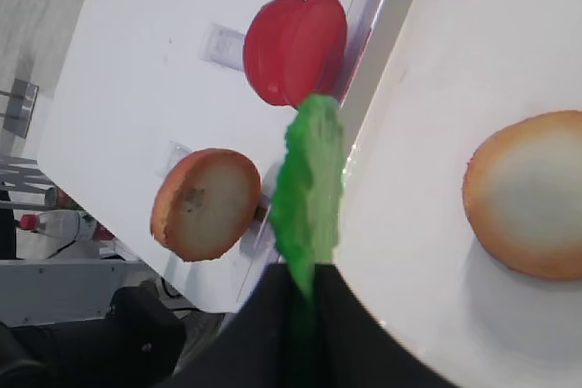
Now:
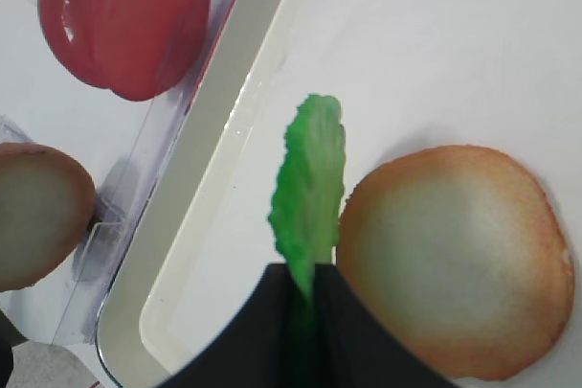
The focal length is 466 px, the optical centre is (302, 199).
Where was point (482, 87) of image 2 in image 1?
[565, 72]
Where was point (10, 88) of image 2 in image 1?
[180, 123]
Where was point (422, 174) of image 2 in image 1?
[526, 135]
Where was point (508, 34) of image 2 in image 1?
[580, 34]
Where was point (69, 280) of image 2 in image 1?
[237, 259]
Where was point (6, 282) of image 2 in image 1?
[204, 251]
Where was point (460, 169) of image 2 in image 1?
[556, 127]
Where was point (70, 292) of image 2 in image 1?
[238, 268]
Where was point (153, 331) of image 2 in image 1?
hidden
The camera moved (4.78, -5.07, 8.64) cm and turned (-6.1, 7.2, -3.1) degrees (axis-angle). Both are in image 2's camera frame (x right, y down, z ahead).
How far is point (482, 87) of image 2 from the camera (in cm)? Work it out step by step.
In image 1: (565, 72)
Lens distortion: small
Corrected for the turn = (565, 72) rotated by (6.1, -7.2, 3.1) degrees = (507, 39)
Disparity in y = 39 - 87 = -48 px
Pixels from centre = 39 - 199 = -160 px
Depth = (focal length * move down - pixels from centre * move ahead) / disparity = (466 * (-5.07) - (-160) * 8.64) / (-48) = (-2362.62 - (-1382.4)) / (-48) = -980.22 / (-48) = 20.4 cm
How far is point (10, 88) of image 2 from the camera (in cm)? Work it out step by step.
In image 1: (180, 123)
Lens distortion: small
Corrected for the turn = (180, 123) rotated by (6.1, -7.2, 3.1) degrees = (117, 58)
Disparity in x = 117 - 10 = 107 px
Pixels from centre = 117 - 302 = -185 px
Depth = (focal length * move right - pixels from centre * move ahead) / disparity = (466 * 4.78 - (-185) * 8.64) / 107 = (2227.48 - (-1598.4)) / 107 = 3825.88 / 107 = 35.8 cm
